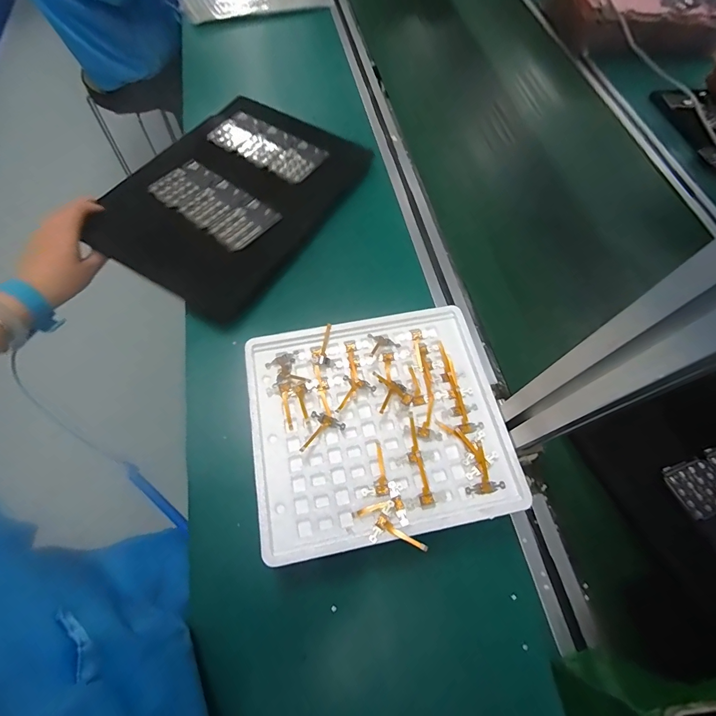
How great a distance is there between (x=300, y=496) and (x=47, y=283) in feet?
1.239

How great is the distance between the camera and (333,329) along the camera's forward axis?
15.08 inches

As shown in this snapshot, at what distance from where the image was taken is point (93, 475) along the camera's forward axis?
49.8 centimetres

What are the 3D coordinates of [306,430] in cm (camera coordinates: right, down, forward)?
(-4.8, 6.7, 34.4)

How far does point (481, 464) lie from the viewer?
0.328m

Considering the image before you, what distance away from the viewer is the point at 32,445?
46.2 centimetres

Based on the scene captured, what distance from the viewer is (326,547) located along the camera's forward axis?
0.977 ft

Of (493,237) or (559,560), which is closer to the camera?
(559,560)

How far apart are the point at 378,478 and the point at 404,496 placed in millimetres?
27

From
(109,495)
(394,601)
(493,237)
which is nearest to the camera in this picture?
(394,601)

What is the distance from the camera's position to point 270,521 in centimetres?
30.6

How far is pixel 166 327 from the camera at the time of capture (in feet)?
1.636

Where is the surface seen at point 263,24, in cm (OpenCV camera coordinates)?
(-18.6, -65.8, 73.4)

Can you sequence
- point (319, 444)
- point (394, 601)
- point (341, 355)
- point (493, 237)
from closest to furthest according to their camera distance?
1. point (319, 444)
2. point (341, 355)
3. point (394, 601)
4. point (493, 237)

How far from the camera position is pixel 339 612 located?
44.3cm

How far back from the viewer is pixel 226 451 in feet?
1.243

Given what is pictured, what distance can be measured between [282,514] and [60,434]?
360 mm

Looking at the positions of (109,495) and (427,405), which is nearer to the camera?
(427,405)

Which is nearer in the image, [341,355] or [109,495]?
[341,355]

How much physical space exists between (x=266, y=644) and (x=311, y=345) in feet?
1.214

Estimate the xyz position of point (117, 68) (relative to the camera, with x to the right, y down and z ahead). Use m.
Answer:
(-0.645, -0.778, 1.000)

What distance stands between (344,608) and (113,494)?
0.343 m

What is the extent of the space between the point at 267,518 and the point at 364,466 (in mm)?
92
